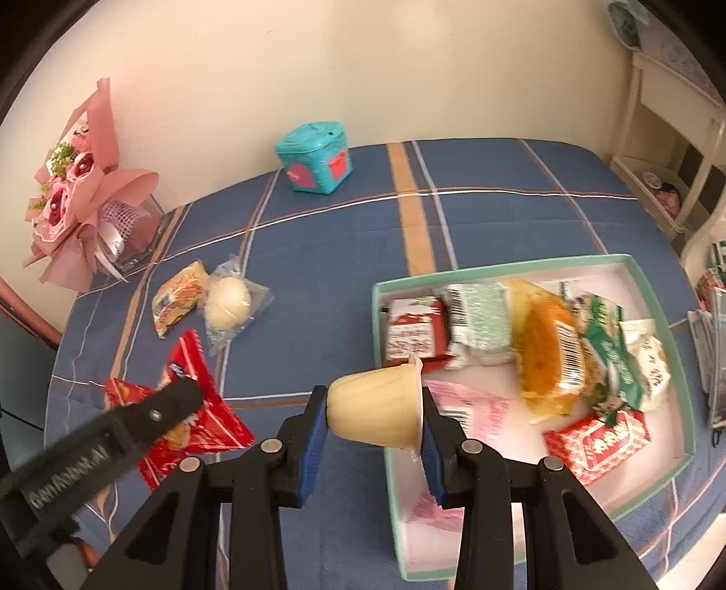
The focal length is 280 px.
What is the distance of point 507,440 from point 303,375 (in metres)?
0.17

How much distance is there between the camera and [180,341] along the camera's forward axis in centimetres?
12.4

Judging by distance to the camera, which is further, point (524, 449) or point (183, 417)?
point (524, 449)

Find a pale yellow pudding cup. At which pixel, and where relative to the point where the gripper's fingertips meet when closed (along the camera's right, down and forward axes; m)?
(377, 409), offset (0.002, -0.005, -0.035)

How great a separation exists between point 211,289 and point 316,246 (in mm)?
123

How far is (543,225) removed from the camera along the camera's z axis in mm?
262

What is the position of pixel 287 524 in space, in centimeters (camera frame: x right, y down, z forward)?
(-6.3, 16.2, 17.1)

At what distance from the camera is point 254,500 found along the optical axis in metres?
0.05

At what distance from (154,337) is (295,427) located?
325 millimetres

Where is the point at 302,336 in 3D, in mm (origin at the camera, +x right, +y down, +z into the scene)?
(-59, 15, 250)

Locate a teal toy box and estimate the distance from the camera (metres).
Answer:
[318,157], 0.296 metres

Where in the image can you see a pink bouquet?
(77, 200)

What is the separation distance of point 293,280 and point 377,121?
0.30 m

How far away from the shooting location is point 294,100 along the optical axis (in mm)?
319

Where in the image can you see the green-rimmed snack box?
[616, 283]

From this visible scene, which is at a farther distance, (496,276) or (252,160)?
(252,160)

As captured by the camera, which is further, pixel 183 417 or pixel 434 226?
pixel 434 226

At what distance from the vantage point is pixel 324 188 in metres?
0.34

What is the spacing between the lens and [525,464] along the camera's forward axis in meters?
0.07

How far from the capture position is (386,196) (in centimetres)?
31.9

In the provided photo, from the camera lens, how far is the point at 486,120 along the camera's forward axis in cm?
34.7
